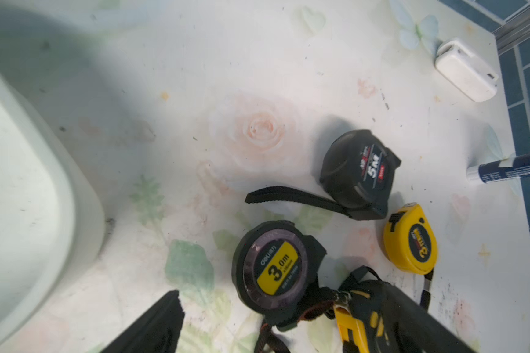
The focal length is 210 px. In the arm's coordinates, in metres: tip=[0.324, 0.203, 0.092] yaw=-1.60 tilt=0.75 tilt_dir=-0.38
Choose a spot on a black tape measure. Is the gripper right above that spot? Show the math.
Black tape measure: at (278, 255)
Spot straight below the gripper: (256, 275)
Offset right in the image ≈ 0.016 m
Offset up in the image ≈ 0.011 m
Image right, in the arm's axes = (cos(yaw), sin(yaw)) = (cos(-1.60), sin(-1.60)) = (-0.029, -1.000)
Image up, in the arm's axes = (-sin(yaw), cos(yaw)) = (1.000, -0.029)
Move = offset right × image right + offset up × image up = 0.016 × (-0.029, -1.000) + 0.011 × (1.000, -0.029) = (0.011, -0.016) m
Target = tip + move = (0.324, 0.203) + (0.011, -0.016) = (0.335, 0.187) m
Distance to move = √(0.011² + (-0.016)²) = 0.019 m
Lined up (within 0.02 m)? 0.019 < 0.02, so yes
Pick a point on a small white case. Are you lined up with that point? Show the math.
Small white case: at (460, 63)
Spot straight below the gripper: (256, 275)
Offset right in the image ≈ 0.294 m
Offset up in the image ≈ 0.252 m
Image right, in the arm's axes = (cos(yaw), sin(yaw)) = (cos(-1.60), sin(-1.60)) = (-0.029, -1.000)
Image up, in the arm's axes = (-sin(yaw), cos(yaw)) = (1.000, -0.029)
Move = offset right × image right + offset up × image up = 0.294 × (-0.029, -1.000) + 0.252 × (1.000, -0.029) = (0.243, -0.301) m
Target = tip + move = (0.324, 0.203) + (0.243, -0.301) = (0.567, -0.098) m
Distance to move = √(0.243² + (-0.301)²) = 0.387 m
Lined up (within 0.02 m)? 0.387 ≥ 0.02, so no
